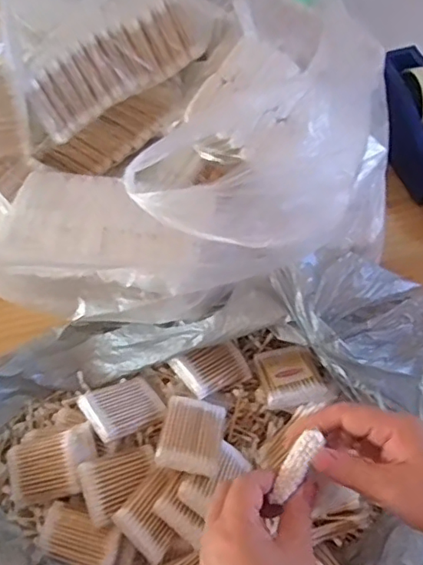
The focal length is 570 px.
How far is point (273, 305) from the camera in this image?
20.79 inches

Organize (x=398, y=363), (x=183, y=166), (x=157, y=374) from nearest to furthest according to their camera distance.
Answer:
(x=398, y=363) < (x=157, y=374) < (x=183, y=166)

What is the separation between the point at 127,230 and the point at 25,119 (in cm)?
20.2

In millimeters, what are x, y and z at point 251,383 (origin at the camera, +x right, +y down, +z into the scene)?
(42, 108, 596)

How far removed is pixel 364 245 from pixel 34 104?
39.8 centimetres

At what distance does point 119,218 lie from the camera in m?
0.547

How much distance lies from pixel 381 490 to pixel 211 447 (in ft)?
0.617

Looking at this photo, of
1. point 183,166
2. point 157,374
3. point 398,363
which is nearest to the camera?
point 398,363

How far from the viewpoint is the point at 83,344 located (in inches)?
24.26

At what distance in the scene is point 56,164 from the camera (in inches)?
29.19

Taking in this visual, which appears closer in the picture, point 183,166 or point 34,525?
point 34,525

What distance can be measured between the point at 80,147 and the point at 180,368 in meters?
0.331

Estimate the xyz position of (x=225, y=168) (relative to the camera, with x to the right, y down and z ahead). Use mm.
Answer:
(16, -129, 655)

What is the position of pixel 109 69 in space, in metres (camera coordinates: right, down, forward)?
(-0.110, -0.229, 0.628)

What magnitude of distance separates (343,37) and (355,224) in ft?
0.641

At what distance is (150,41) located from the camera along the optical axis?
632 mm

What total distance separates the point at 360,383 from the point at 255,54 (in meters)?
0.342

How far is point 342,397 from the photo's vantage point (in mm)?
540

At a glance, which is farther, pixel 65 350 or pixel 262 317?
pixel 65 350

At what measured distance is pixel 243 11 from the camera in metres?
0.578

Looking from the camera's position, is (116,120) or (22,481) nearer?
(22,481)

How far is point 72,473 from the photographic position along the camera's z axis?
511 millimetres

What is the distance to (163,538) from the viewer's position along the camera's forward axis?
488 mm
